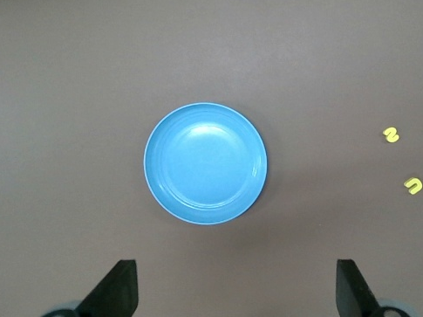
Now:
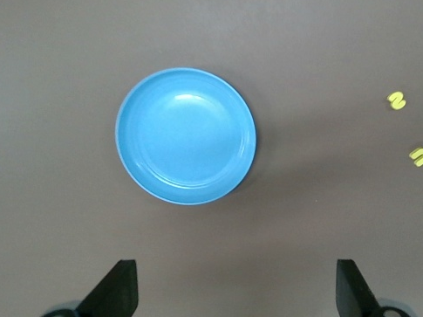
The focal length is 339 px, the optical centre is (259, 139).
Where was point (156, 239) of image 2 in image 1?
[172, 257]
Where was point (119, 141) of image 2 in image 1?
[147, 165]
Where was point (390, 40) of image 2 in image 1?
[384, 83]
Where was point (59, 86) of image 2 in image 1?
[97, 116]
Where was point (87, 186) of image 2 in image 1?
[114, 206]
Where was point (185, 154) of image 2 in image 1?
[203, 178]
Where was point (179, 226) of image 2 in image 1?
[194, 245]
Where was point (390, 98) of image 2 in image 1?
[385, 132]
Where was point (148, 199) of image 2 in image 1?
[168, 219]
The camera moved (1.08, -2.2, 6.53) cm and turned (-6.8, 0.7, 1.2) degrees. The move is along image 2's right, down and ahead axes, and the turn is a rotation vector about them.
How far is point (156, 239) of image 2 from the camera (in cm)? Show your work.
Match in image 1: (172, 257)
Lens distortion: small
With the camera's turn undone = (172, 257) rotated by (6.8, -0.7, -1.2) degrees = (173, 216)
Parallax in y = 216 − 239 = -23 px
Pixels from centre = 216 − 139 = 77 px
Depth = (focal length × move down − pixels from centre × move ahead) ÷ parallax = (339 × (-2.2) − 77 × 6.53) ÷ (-23) = (-745.8 − 502.81) ÷ (-23) = -1248.61 ÷ (-23) = 54.3 cm
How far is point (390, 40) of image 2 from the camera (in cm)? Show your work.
Match in image 1: (384, 83)
Lens distortion: small
With the camera's turn undone = (384, 83) rotated by (6.8, -0.7, -1.2) degrees = (381, 38)
Parallax in x = 381 − 390 = -9 px, too small to triangulate
Depth by eye ≈ 47.5 cm
